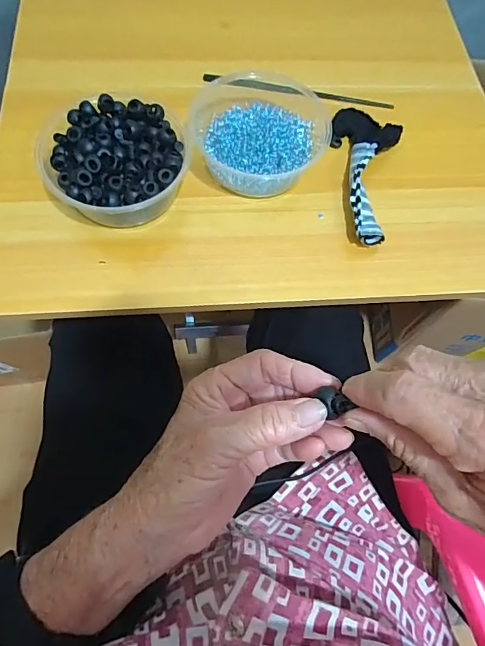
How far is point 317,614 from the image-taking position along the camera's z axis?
0.259m

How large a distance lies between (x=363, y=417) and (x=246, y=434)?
2.32 inches

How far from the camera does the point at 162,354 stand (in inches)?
22.51

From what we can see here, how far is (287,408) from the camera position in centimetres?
22.6

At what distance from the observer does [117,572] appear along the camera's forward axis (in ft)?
0.755

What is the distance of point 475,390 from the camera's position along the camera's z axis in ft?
0.562

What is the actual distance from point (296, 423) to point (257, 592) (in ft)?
0.393

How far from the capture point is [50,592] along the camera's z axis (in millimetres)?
225

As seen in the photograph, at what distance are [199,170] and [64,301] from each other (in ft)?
0.668

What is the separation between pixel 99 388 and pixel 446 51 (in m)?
0.658

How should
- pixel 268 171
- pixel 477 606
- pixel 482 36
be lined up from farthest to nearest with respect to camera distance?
1. pixel 482 36
2. pixel 268 171
3. pixel 477 606

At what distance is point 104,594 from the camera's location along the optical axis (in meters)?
0.235

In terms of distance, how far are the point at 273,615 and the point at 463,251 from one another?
15.18 inches

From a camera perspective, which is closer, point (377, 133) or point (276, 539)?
point (276, 539)

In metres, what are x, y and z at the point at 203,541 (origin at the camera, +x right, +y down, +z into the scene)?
(-0.022, 0.121, 0.235)

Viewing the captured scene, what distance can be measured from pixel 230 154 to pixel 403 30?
0.388 meters

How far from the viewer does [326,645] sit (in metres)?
0.239

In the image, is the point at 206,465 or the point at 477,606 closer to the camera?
the point at 206,465

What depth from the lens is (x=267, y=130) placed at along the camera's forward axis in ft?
1.498

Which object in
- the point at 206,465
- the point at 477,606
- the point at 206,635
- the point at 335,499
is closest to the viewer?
the point at 206,465

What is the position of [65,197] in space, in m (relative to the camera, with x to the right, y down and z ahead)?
(-0.163, -0.116, 0.390)

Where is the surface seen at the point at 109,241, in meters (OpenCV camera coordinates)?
(-0.137, -0.085, 0.437)

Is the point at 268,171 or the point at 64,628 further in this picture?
the point at 268,171
